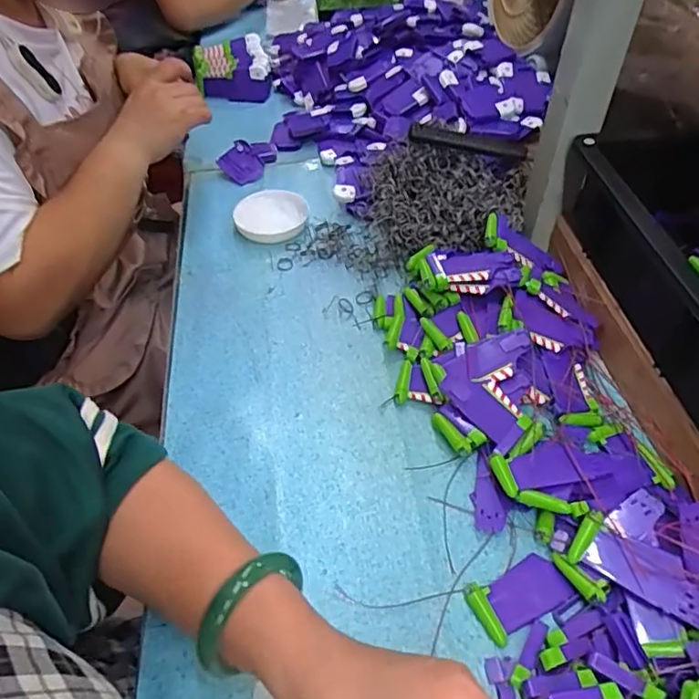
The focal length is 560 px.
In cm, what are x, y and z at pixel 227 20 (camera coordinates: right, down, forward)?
(-25.1, -67.8, 116.4)

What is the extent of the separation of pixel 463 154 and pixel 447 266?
0.178 m

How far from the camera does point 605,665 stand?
0.357 metres

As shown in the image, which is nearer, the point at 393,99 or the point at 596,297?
the point at 596,297

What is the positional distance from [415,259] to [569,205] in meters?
0.181

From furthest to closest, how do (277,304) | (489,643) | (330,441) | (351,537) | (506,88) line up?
(506,88), (277,304), (330,441), (351,537), (489,643)

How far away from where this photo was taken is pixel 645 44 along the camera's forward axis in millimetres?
624

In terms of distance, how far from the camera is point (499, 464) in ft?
1.484

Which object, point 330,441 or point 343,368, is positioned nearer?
point 330,441

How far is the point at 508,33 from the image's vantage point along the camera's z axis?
800 millimetres

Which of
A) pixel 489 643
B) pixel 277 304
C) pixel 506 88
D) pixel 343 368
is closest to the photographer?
pixel 489 643

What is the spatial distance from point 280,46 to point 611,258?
0.801 meters

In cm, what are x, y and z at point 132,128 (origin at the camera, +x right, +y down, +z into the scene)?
(-24.7, -25.2, 64.3)

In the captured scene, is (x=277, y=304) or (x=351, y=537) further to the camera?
(x=277, y=304)

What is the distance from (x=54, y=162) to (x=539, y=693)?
687mm

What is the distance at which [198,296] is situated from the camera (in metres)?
0.632

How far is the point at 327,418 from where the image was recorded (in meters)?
0.516

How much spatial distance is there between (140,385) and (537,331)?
20.64 inches

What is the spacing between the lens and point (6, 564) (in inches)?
9.89

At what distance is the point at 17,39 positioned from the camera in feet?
1.993

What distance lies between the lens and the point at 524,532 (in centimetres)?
43.5

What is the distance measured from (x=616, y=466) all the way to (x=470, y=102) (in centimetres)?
48.2

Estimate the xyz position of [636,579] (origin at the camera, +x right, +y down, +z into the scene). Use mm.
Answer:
(197, 157, 387)
